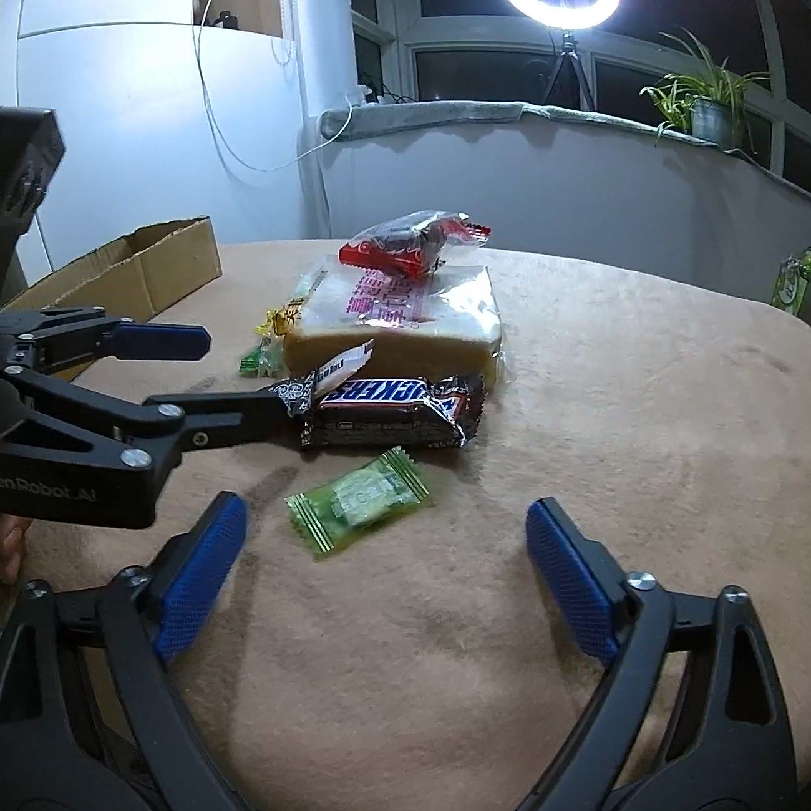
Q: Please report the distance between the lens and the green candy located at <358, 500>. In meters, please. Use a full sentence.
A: The estimated depth of the green candy located at <358, 500> from the camera is 0.131 meters.
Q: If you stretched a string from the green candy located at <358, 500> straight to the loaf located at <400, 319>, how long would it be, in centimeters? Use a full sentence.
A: As the crow flies, the green candy located at <358, 500> to the loaf located at <400, 319> is 8.7 centimeters.
